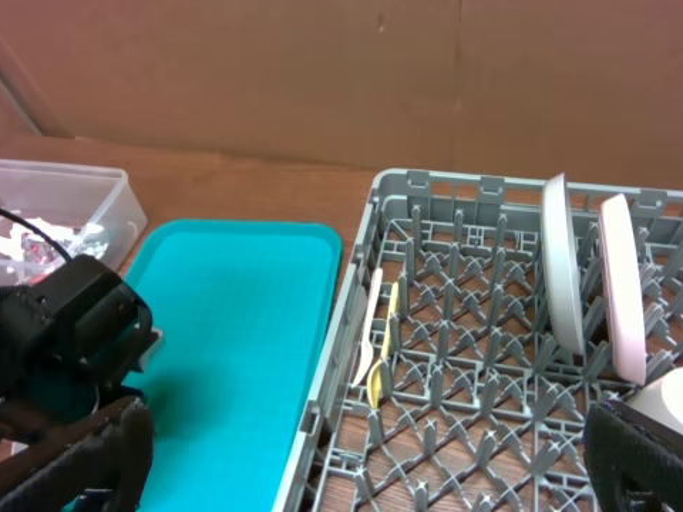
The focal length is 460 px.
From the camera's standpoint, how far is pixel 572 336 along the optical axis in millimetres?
400

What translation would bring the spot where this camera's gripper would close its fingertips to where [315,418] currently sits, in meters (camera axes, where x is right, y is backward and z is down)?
(-0.029, -0.340, 0.118)

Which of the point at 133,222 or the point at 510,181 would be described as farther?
the point at 133,222

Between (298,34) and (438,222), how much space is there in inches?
12.60

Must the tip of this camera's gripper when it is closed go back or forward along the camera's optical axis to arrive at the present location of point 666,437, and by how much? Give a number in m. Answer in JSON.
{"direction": "back", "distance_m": 0.024}

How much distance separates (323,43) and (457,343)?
433 mm

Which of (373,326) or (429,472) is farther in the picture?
(373,326)

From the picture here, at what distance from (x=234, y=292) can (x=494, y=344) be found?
1.142 feet

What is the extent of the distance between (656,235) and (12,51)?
1.069 m

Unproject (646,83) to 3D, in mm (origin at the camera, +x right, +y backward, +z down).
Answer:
(365, -528, -207)

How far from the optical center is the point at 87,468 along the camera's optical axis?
0.077 metres

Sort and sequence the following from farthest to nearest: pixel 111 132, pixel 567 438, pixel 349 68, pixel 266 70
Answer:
1. pixel 111 132
2. pixel 266 70
3. pixel 349 68
4. pixel 567 438

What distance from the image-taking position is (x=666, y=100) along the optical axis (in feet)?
1.754

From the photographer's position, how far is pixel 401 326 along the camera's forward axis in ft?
1.858

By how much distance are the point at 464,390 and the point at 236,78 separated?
1.837 feet

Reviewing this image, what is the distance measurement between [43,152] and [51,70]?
0.168 meters

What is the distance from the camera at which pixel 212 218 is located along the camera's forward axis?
2.441 feet

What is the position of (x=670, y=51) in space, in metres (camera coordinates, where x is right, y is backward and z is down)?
(0.372, -0.496, -0.231)

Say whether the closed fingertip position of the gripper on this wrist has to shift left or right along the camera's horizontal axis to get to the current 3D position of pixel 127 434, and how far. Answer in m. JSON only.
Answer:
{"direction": "left", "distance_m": 0.045}

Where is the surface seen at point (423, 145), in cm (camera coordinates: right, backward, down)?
(12.6, -70.2, -16.9)

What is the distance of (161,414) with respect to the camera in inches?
21.37

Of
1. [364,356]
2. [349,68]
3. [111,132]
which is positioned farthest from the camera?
[111,132]

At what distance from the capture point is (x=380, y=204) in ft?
1.958

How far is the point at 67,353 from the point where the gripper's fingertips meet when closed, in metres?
0.330

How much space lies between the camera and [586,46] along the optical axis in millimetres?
520

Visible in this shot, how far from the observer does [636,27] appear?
0.490m

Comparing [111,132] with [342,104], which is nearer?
[342,104]
